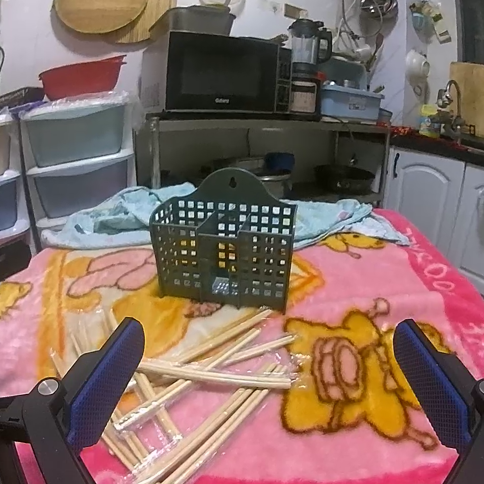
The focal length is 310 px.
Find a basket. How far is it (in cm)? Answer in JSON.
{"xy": [223, 242], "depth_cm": 35.1}
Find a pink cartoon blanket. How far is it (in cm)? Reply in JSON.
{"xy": [340, 462], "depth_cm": 18.8}
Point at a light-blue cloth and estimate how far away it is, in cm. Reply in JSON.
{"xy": [118, 222], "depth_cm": 56.6}
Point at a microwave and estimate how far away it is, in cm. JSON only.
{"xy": [190, 71], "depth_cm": 79.1}
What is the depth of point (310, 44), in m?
1.036
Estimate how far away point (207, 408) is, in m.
0.236
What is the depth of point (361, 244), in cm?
57.3
